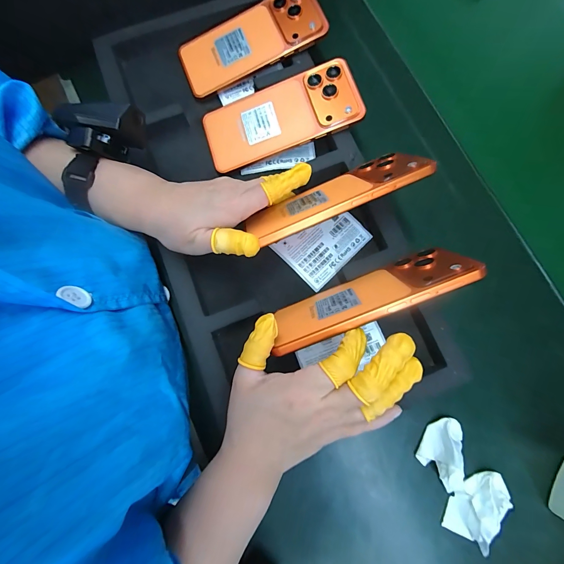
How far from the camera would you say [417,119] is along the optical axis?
0.350m

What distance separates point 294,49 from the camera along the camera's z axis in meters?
0.328

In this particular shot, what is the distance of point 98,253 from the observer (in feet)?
0.749

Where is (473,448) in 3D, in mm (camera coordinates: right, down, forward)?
(174, 152, 273)

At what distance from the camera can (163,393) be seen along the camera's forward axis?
21.1 cm

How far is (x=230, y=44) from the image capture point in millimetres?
342

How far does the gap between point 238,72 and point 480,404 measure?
425 millimetres

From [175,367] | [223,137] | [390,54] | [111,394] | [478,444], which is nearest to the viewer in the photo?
[111,394]

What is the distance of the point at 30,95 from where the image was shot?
24.1cm

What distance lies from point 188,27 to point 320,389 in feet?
1.381

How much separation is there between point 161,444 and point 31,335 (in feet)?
0.332

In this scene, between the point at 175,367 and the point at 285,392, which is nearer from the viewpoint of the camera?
the point at 285,392

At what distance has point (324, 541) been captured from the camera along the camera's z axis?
0.886 ft

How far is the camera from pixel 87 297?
0.204 meters

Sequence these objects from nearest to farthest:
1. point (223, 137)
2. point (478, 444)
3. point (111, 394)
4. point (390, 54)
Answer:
point (111, 394) → point (478, 444) → point (223, 137) → point (390, 54)

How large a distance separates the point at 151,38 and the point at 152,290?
30.7cm

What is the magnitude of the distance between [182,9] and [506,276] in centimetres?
46.4

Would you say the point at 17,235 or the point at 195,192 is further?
the point at 195,192

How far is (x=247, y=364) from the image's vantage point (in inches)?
8.31

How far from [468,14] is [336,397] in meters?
0.625

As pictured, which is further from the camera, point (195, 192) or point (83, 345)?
point (195, 192)

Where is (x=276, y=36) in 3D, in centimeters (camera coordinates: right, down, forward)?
(-0.6, -27.1, 33.1)

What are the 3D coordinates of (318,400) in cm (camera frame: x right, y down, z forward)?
(2.3, 7.6, 19.3)
